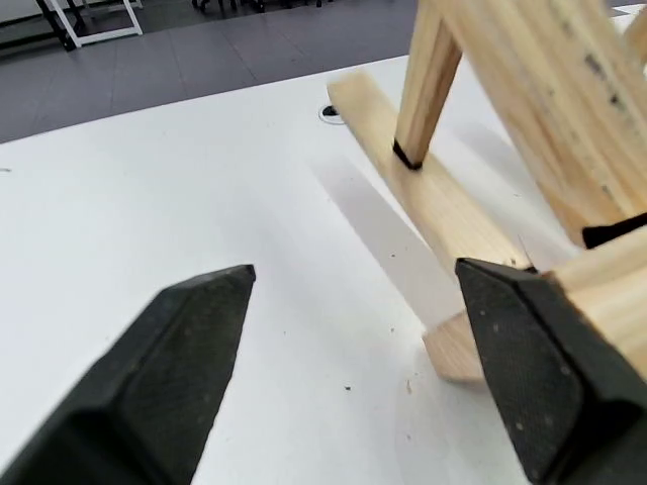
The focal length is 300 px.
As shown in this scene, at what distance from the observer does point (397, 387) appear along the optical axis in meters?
0.187

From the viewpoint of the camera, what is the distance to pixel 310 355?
0.659ft

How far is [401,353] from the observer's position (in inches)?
7.86

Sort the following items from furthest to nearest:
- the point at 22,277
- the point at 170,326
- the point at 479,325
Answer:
1. the point at 22,277
2. the point at 479,325
3. the point at 170,326

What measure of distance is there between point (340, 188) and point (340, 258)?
0.091 m

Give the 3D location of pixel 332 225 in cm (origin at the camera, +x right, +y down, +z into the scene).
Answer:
(-0.4, -2.9, 27.5)

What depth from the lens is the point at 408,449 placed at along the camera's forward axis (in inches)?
6.60

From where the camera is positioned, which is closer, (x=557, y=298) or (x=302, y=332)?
(x=557, y=298)

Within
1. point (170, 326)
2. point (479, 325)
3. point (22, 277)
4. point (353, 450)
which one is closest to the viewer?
point (170, 326)

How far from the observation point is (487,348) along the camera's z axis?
0.082 m

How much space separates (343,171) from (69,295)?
26.1 cm

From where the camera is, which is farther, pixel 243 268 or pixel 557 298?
pixel 243 268

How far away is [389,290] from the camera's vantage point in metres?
0.230

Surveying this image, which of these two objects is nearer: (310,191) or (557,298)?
(557,298)

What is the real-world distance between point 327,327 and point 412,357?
60 millimetres

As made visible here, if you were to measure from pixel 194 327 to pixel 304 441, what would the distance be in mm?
137

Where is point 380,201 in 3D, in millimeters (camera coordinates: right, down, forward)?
(43, -55, 293)

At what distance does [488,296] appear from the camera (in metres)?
0.079

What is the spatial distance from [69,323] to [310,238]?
187mm

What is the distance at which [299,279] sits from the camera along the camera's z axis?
0.239 m

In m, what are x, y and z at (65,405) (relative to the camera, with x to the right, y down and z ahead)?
(-0.041, 0.022, 0.046)

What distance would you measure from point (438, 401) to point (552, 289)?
141 mm

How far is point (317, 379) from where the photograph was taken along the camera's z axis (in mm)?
191
